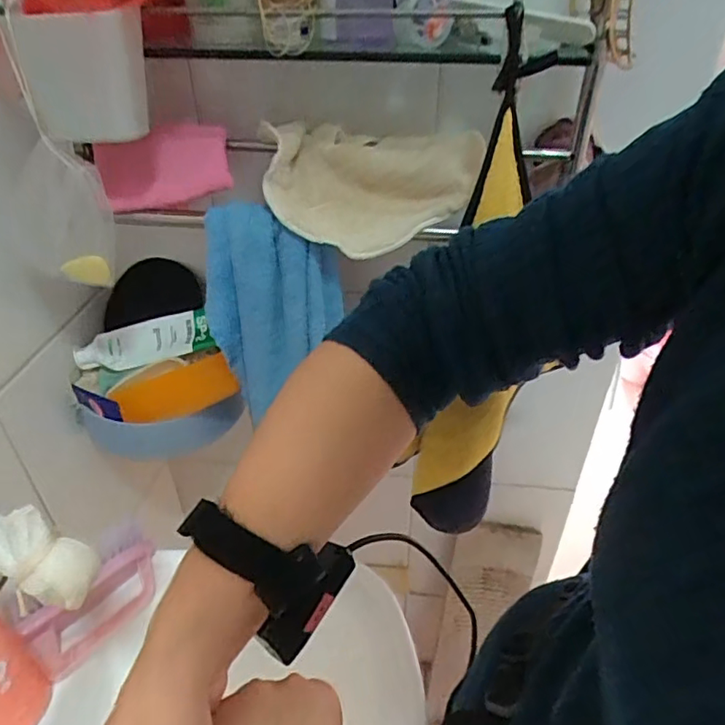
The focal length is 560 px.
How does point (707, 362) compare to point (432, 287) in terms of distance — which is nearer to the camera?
point (707, 362)

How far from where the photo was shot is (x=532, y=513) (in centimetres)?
91.0

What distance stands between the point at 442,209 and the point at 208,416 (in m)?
0.356

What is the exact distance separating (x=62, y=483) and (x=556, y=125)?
70.0 cm

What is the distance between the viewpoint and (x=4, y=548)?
0.978 feet

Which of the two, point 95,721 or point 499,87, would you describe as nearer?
point 499,87

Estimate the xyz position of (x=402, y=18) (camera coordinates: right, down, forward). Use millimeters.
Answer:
(30, -256, 418)

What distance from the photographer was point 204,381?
637 millimetres

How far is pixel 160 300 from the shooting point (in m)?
0.717

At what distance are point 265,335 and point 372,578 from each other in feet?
0.818

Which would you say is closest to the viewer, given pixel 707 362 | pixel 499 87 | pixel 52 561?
pixel 707 362

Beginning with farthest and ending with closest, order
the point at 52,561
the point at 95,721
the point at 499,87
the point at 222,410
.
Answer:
the point at 222,410, the point at 95,721, the point at 499,87, the point at 52,561

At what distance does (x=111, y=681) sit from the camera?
53.4 centimetres

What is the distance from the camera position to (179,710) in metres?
0.258

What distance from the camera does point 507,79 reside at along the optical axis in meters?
0.417

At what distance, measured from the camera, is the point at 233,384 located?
629 mm

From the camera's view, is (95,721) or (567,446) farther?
(567,446)

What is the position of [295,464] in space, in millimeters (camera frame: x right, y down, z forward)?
(-35, 53, 292)

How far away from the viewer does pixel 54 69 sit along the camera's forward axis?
0.457m

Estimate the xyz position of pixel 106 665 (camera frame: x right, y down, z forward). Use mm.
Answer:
(-241, 285, 528)

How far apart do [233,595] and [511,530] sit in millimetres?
748

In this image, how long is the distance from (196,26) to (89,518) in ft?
1.961

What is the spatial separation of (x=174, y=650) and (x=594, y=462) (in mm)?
699
